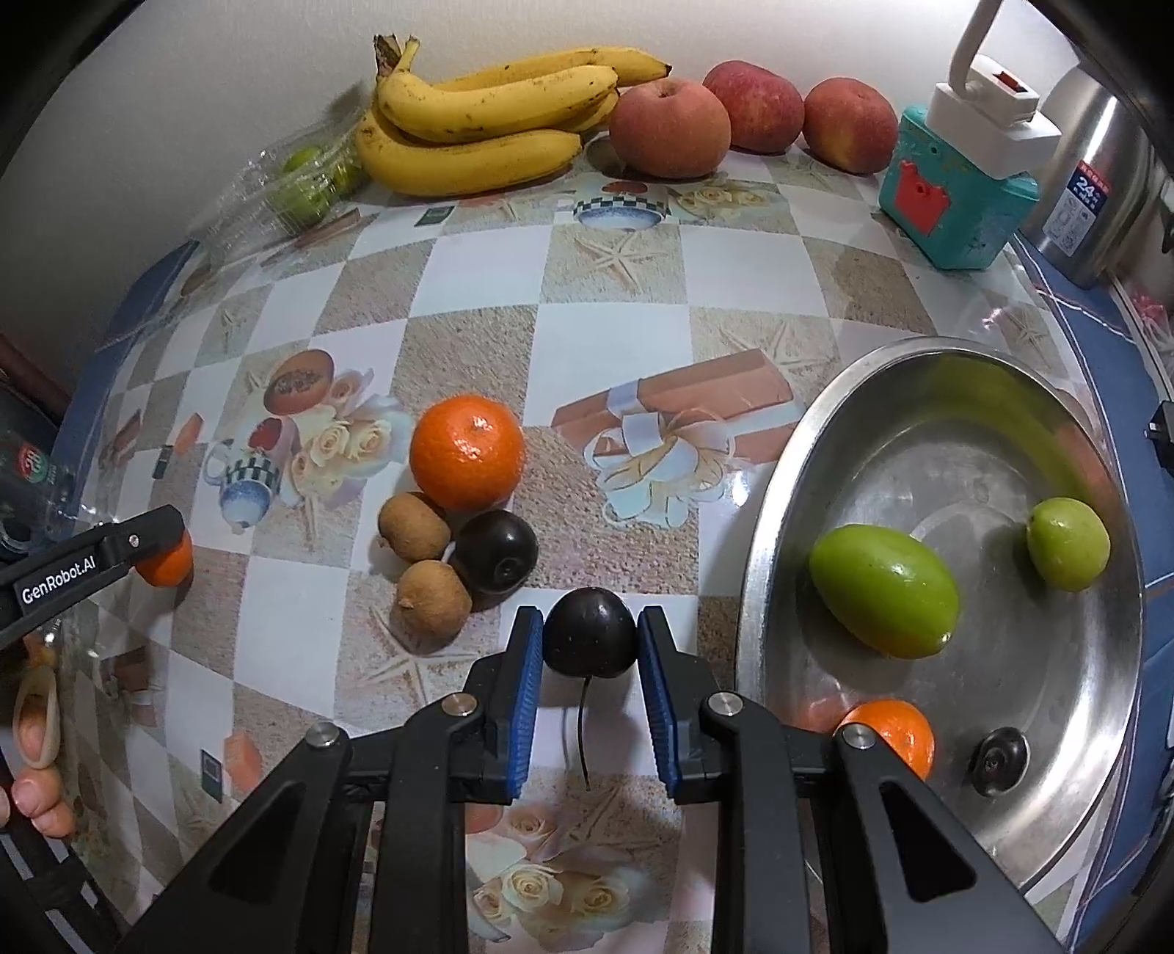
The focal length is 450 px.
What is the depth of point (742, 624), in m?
0.110
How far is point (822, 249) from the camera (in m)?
0.188
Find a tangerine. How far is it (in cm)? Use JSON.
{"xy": [467, 455], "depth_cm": 13.7}
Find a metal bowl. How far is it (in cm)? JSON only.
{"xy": [935, 439], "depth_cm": 14.7}
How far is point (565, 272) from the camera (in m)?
0.195
